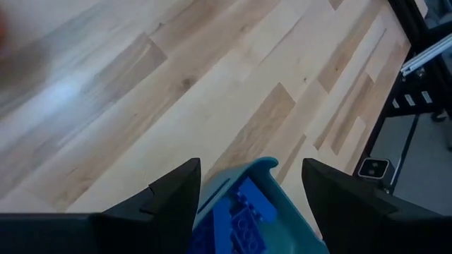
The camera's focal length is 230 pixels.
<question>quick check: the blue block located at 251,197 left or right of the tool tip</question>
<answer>Right, as far as I can tell.</answer>
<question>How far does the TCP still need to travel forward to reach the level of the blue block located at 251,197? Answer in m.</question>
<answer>I'd say 0.13m.</answer>
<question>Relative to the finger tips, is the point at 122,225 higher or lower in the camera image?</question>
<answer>The point at 122,225 is lower in the camera image.</answer>
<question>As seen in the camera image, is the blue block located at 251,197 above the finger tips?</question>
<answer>No.</answer>
